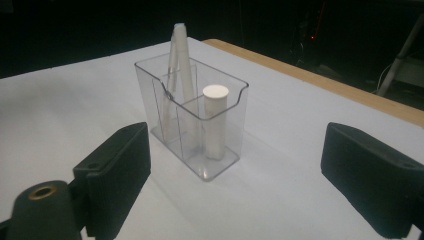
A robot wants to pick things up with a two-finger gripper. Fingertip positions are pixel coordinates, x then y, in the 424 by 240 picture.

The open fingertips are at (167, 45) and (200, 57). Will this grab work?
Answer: Yes

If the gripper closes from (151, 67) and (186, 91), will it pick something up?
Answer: Yes

